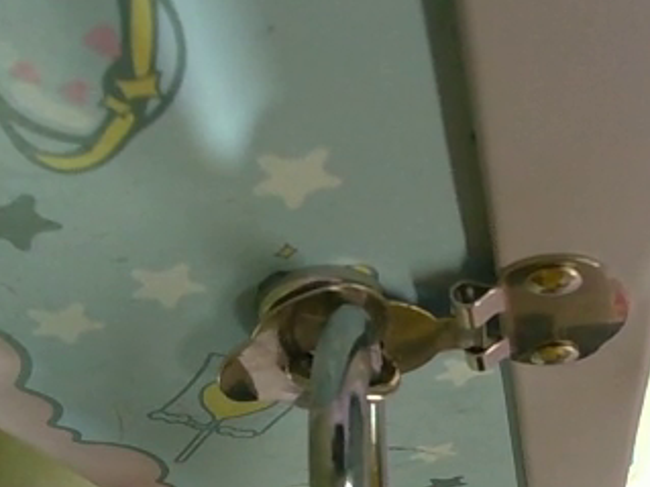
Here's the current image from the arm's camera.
> I need to know which of point (357,202) and point (106,392) is farther from the camera.
Point (106,392).
> From where this photo was taken, how far away is point (84,104)?
Approximately 5.7 cm.
> Quick sanity check: point (145,231) more than 4 cm out from the camera? True or false?
True.
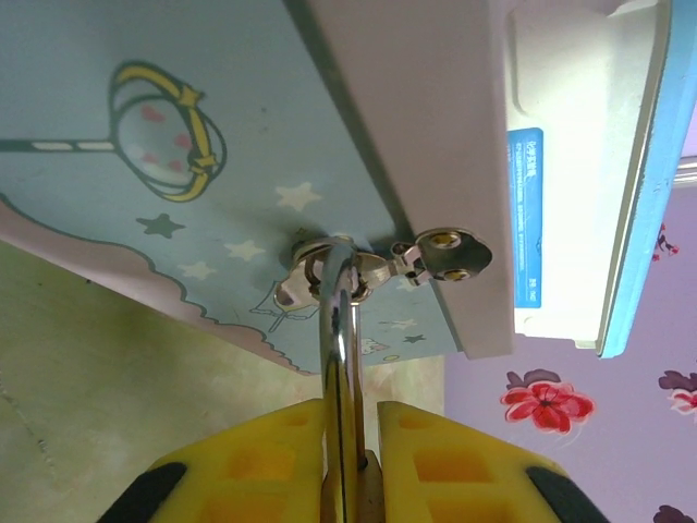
> I need to know which of point (693,213) and point (168,269) is farther from the camera.
Point (693,213).
> From where this photo was taken, how far away is point (214,178)?
Approximately 6.2 cm.
> Quick sanity check: point (438,426) more than 3 cm out from the camera? True or false?
True.
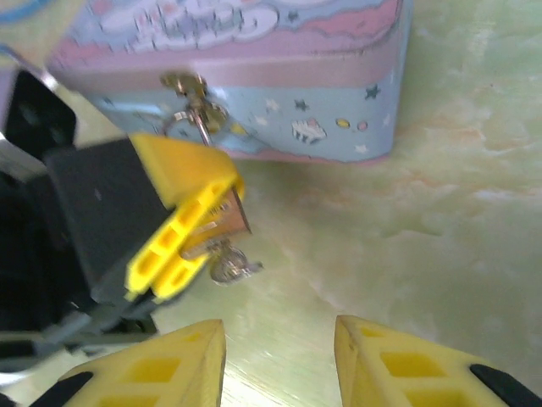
> I need to know which of point (476,68) and point (108,181) is farther from the camera.
Point (476,68).
> From where this photo was taken, how far away is point (14,96)?
Approximately 14.8 cm.
> Quick sanity check: point (238,354) more than 30 cm out from the camera? True or false?
False.
